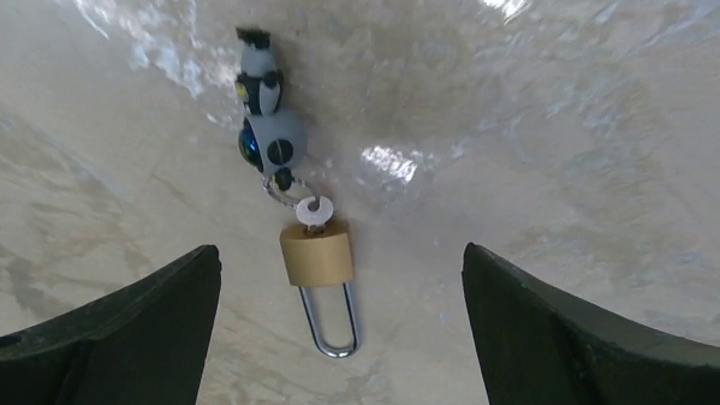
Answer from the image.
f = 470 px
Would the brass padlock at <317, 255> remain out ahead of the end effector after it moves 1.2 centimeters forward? yes
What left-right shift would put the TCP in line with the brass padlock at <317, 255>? left: 0.010 meters
